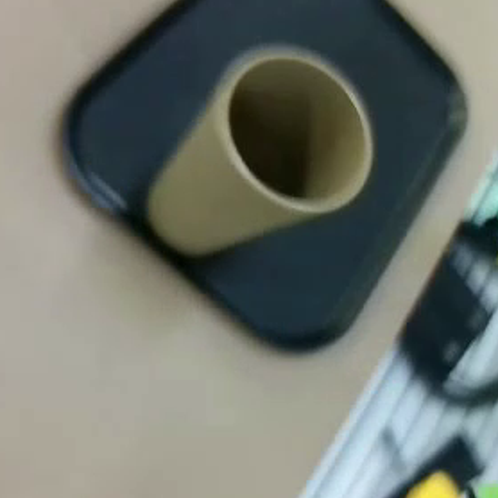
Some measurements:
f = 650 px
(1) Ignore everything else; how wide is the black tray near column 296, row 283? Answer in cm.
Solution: 25.8 cm.
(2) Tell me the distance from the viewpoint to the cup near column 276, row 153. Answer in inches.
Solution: 15.8 in.
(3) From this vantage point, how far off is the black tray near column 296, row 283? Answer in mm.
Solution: 482 mm.
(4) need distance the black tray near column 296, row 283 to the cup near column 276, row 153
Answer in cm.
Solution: 11.6 cm.
